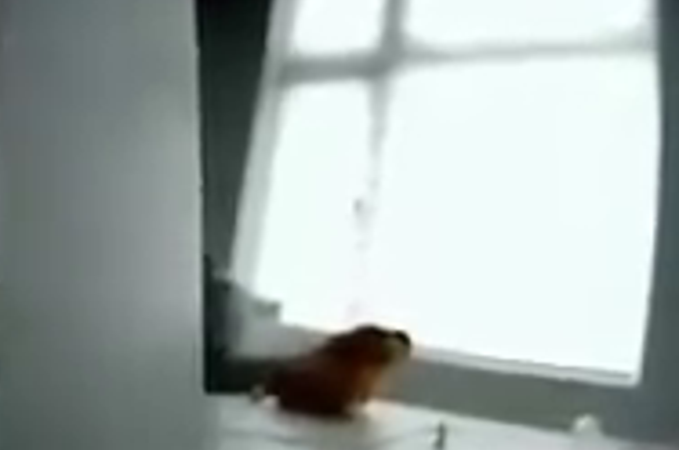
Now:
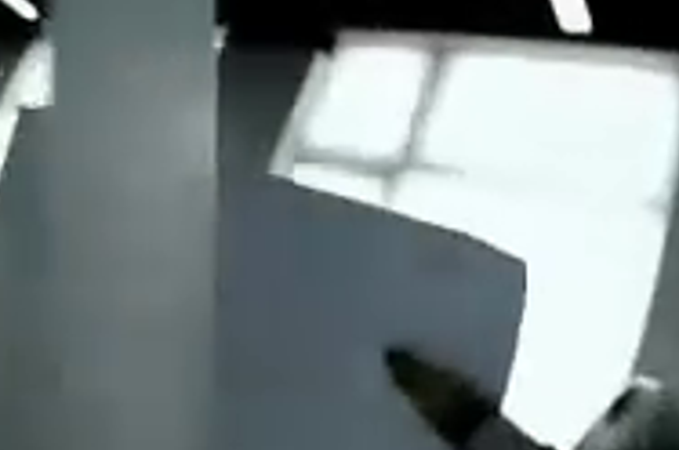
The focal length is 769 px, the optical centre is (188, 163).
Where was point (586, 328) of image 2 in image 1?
[595, 185]
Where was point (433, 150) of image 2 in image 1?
[412, 34]
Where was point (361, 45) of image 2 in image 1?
out of view
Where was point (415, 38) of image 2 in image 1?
out of view
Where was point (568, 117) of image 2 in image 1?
out of view
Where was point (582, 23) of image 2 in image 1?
out of view
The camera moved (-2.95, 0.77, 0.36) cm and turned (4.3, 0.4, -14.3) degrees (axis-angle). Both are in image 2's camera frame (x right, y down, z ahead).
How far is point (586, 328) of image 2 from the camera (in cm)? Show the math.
Match in image 1: (595, 185)
Lens distortion: too large to triangulate
Depth by eye ≈ 227.0 cm
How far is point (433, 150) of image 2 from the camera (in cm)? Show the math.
Match in image 1: (412, 34)
Lens distortion: too large to triangulate
Depth by eye ≈ 299.3 cm
